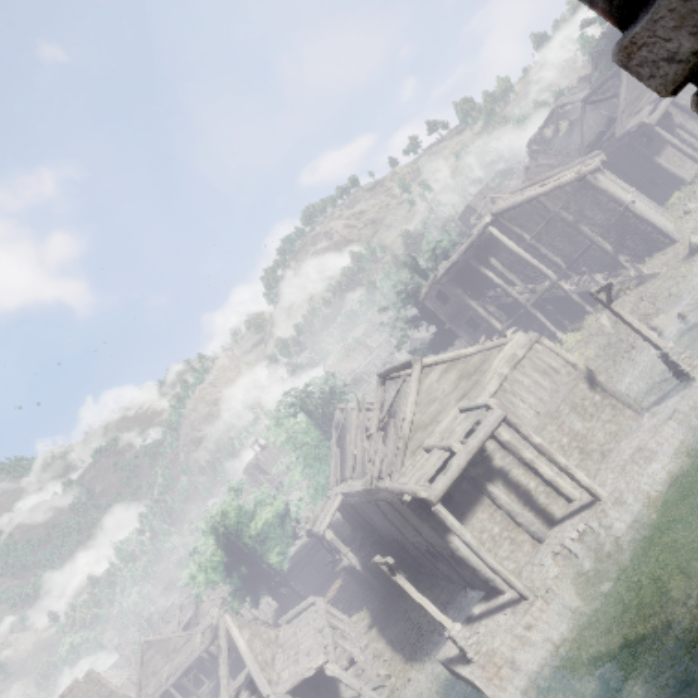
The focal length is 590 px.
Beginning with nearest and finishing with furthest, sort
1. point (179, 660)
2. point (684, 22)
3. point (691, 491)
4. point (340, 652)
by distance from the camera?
point (684, 22) < point (691, 491) < point (340, 652) < point (179, 660)

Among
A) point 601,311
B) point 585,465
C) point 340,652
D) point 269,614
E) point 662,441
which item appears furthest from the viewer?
point 269,614

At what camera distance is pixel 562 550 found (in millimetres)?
22263

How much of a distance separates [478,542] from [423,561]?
830 centimetres

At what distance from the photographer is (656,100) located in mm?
43463

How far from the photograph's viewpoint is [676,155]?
4469 cm

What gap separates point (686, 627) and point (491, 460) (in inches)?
370

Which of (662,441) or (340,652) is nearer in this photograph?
(662,441)

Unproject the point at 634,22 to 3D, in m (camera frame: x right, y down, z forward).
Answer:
(1.26, -1.45, 3.04)

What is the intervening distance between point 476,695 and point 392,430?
34.3 ft

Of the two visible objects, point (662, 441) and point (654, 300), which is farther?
point (654, 300)

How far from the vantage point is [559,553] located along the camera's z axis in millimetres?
22199

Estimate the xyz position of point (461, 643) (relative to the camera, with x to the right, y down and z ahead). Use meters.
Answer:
(3.85, 10.40, 20.18)

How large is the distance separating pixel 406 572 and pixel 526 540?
10.5m

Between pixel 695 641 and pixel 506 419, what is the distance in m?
9.38

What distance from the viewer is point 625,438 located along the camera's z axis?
83.9ft

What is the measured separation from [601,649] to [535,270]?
27.5m

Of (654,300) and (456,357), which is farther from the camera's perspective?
(654,300)

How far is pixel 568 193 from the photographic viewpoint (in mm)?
38964

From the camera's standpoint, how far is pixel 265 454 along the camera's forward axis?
77960 millimetres

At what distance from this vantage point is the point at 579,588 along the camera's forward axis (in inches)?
834

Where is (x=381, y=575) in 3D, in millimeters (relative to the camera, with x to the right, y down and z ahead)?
(1826, 14091, 35241)

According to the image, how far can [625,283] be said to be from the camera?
37.1 metres
